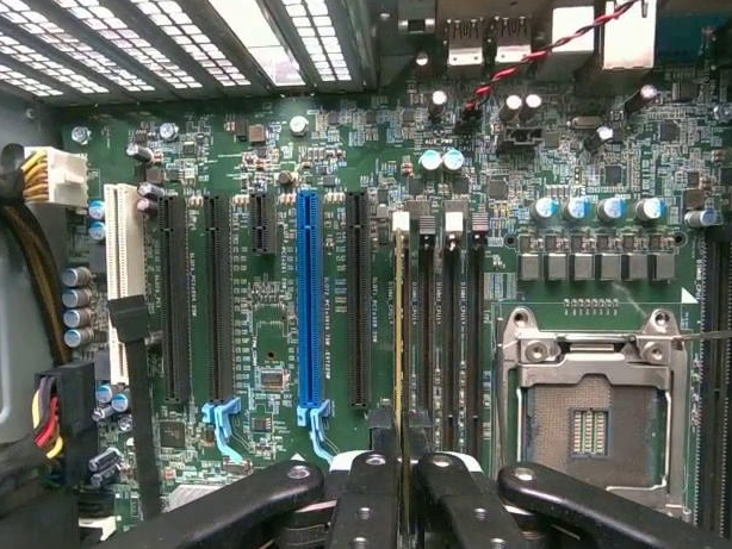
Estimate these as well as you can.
How far are the point at (x=173, y=309) and the empty socket @ (x=593, y=413) from each other in m? Tell me briefly.
Roughly 0.183 metres.
Depth of the point at (x=173, y=309) from the viewer in m? Answer in a sentence.
Its depth is about 0.202 metres.
How much distance separates the camera from the empty socket @ (x=593, y=413) in m? Tell me briefly.
Close to 0.193 metres.
Where along the depth axis is the point at (x=627, y=264), counting from the camera in m? Tell me briefly.
0.186 metres, roughly.
So how far away from us is the point at (x=79, y=536) in this picture in m? Answer in a sentence.
The point at (x=79, y=536) sits about 0.194 metres away.
Please report the distance between the lens and the point at (x=696, y=306). (Unit: m) Tell me briefly.
Estimated at 0.189 metres.
